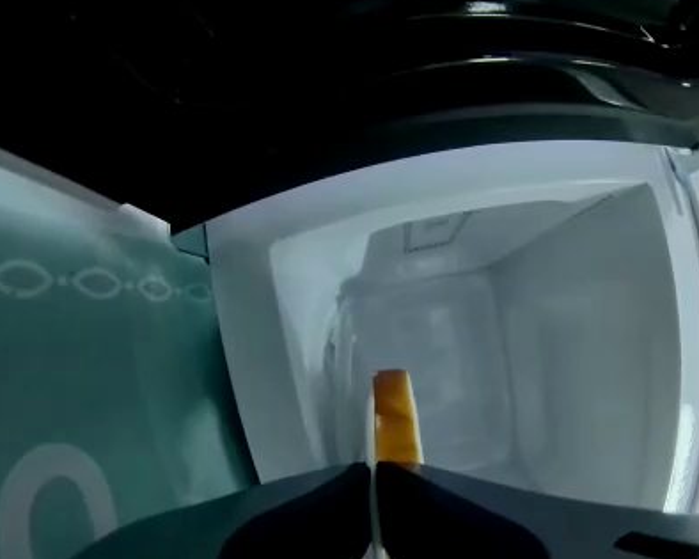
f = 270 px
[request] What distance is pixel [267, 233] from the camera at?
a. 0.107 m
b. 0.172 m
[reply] a. 0.107 m
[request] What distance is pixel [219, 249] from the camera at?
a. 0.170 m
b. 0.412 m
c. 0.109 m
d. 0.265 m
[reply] c. 0.109 m
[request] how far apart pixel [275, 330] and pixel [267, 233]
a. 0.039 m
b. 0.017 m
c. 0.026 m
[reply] a. 0.039 m
